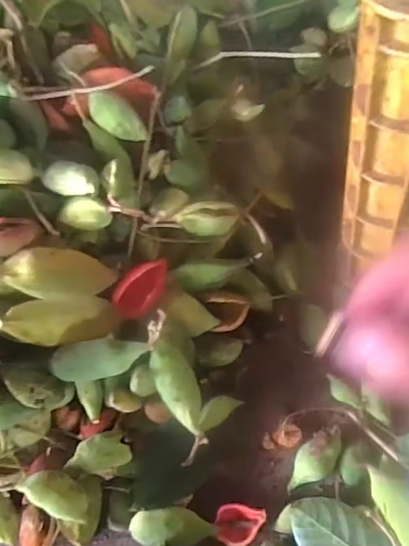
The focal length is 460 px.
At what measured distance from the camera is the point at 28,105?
0.540 metres

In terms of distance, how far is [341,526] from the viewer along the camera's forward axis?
0.376 m

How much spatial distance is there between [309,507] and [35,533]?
0.273 metres

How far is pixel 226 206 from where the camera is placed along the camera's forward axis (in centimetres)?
51.0

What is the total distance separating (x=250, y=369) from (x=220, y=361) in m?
0.043

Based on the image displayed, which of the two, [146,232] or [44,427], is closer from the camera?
[44,427]

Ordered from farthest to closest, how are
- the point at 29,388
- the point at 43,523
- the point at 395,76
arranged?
the point at 43,523
the point at 29,388
the point at 395,76

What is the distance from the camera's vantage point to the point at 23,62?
576mm

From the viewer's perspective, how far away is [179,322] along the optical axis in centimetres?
47.8

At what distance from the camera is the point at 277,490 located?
0.443 metres

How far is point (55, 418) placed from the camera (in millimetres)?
458

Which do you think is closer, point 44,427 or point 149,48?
point 44,427

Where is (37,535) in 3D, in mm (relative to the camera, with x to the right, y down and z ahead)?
(-168, 263, 436)

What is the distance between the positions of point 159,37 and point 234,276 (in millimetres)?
349

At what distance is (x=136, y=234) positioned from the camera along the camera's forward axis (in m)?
0.506

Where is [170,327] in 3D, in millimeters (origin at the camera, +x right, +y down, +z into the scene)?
(-34, 58, 471)

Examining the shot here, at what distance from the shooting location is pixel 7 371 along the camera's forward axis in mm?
407

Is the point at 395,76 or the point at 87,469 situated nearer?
the point at 395,76

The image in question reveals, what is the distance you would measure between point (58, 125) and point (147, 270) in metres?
0.196

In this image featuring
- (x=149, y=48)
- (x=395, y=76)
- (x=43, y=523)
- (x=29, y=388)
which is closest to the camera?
(x=395, y=76)

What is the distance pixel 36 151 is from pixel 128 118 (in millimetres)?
111

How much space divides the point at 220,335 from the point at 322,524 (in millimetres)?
219

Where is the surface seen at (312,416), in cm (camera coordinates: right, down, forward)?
(11.9, 15.9, 47.7)
